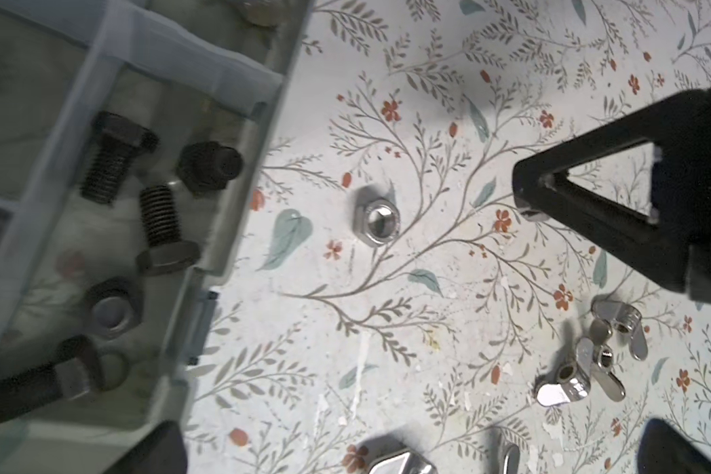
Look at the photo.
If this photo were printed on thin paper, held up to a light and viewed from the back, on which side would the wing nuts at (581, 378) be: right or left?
Left.
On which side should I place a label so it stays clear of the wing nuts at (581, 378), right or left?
Left.
